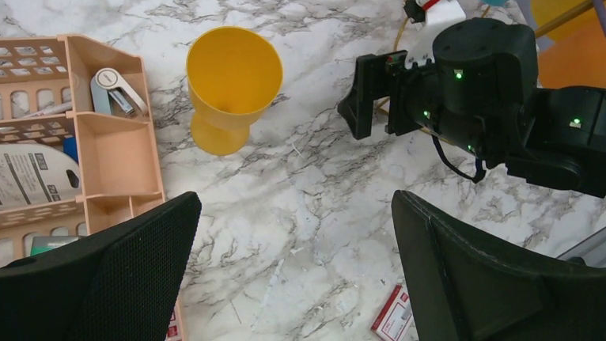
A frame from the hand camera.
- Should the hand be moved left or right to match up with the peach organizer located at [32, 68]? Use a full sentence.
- The side of the gripper that the peach organizer is on is the left.
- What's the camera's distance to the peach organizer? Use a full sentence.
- From the look of it, the peach organizer is 366mm from the camera.
